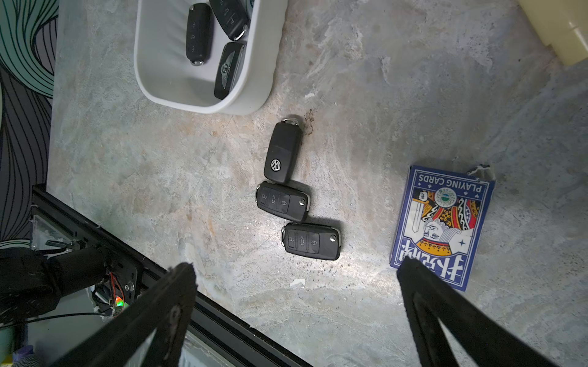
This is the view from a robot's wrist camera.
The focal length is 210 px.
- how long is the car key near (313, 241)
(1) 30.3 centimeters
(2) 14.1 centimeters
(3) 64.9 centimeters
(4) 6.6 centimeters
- 4
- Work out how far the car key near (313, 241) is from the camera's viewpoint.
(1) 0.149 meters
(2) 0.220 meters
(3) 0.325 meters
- 2
